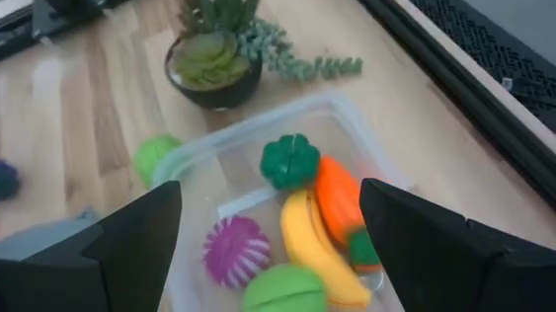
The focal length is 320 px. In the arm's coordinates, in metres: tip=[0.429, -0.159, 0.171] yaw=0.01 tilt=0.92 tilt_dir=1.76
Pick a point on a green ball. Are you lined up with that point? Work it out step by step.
Green ball: at (286, 288)
Where the gripper would land if lowered vertically: (299, 263)
Error right in the picture ≈ -0.008 m
Error up in the picture ≈ -0.019 m
Picture right, in the arm's axes = (cos(yaw), sin(yaw)) = (cos(0.01), sin(0.01)) = (1.000, 0.010)
Picture up, in the arm's axes = (-sin(yaw), cos(yaw)) = (-0.010, 1.000)
Move = error right × picture right + error up × picture up = -0.008 × (1.000, 0.010) + (-0.019) × (-0.010, 1.000) = (-0.008, -0.019) m
New position = tip + move = (0.429, -0.159) + (-0.008, -0.019) = (0.421, -0.178) m
Length of the move = √((-0.008)² + (-0.019)²) = 0.021 m
Lined up (within 0.02 m)? 0.021 ≥ 0.02, so no
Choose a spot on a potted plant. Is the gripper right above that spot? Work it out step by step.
Potted plant: at (230, 41)
Where the gripper would land if lowered vertically: (299, 263)
Error right in the picture ≈ -0.044 m
Error up in the picture ≈ 0.186 m
Picture right, in the arm's axes = (cos(yaw), sin(yaw)) = (cos(0.01), sin(0.01)) = (1.000, 0.010)
Picture up, in the arm's axes = (-sin(yaw), cos(yaw)) = (-0.010, 1.000)
Move = error right × picture right + error up × picture up = -0.044 × (1.000, 0.010) + 0.186 × (-0.010, 1.000) = (-0.046, 0.186) m
New position = tip + move = (0.429, -0.159) + (-0.046, 0.186) = (0.383, 0.027) m
Length of the move = √((-0.046)² + 0.186²) = 0.192 m
Lined up (within 0.02 m)? 0.192 ≥ 0.02, so no
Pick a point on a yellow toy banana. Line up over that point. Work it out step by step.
Yellow toy banana: at (313, 253)
Where the gripper would land if lowered vertically: (299, 263)
Error right in the picture ≈ 0.011 m
Error up in the picture ≈ 0.006 m
Picture right, in the arm's axes = (cos(yaw), sin(yaw)) = (cos(0.01), sin(0.01)) = (1.000, 0.010)
Picture up, in the arm's axes = (-sin(yaw), cos(yaw)) = (-0.010, 1.000)
Move = error right × picture right + error up × picture up = 0.011 × (1.000, 0.010) + 0.006 × (-0.010, 1.000) = (0.011, 0.006) m
New position = tip + move = (0.429, -0.159) + (0.011, 0.006) = (0.440, -0.153) m
Length of the move = √(0.011² + 0.006²) = 0.013 m
Lined up before the move (within 0.02 m)? 0.013 < 0.02, so yes
